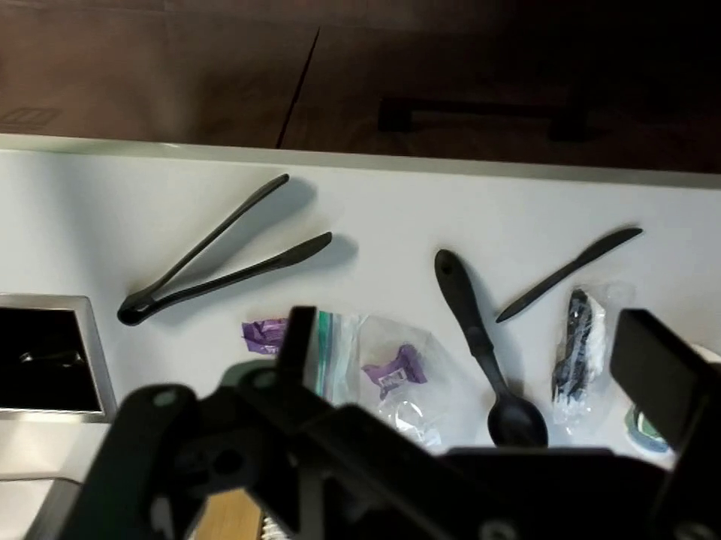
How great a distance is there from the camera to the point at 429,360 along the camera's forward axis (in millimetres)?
601

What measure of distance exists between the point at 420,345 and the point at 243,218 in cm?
22.9

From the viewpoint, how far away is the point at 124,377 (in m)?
0.618

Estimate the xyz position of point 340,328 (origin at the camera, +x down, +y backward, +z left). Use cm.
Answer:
(6.1, -57.3, 2.1)

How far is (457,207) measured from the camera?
0.500m

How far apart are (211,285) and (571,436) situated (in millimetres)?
467

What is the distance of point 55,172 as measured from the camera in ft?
1.573

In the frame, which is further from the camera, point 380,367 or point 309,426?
point 380,367

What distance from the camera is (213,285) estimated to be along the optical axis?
527mm

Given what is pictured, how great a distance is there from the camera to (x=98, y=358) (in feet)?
1.956

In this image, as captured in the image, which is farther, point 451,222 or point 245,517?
point 245,517

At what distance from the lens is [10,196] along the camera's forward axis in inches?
19.41

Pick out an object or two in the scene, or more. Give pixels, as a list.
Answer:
- cup [647,430]

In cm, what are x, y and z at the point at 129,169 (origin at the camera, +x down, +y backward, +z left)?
(-8.7, -47.6, 20.0)

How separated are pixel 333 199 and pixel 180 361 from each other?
0.262 meters

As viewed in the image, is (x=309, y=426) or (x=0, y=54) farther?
(x=0, y=54)

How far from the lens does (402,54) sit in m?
0.767

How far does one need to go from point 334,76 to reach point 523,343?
0.408 meters
